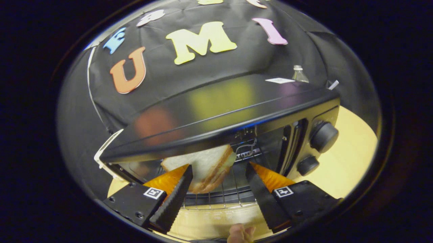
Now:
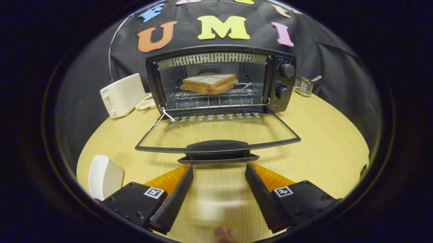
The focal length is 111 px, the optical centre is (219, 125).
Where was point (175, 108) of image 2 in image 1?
hidden
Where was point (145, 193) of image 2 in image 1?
on the gripper
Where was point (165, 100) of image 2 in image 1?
hidden
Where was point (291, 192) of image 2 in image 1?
on the gripper
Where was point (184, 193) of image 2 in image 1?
on the gripper
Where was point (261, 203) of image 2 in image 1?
on the gripper
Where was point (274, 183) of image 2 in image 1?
on the gripper
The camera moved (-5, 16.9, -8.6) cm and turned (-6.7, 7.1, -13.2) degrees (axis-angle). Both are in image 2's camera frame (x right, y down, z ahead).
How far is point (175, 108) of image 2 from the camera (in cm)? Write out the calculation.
Same point in image 1: hidden, so can't triangulate
Depth ~ 24.6 cm
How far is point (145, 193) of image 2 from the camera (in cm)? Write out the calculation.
Same point in image 1: it moves with the camera, so can't triangulate
Depth ~ 5.6 cm
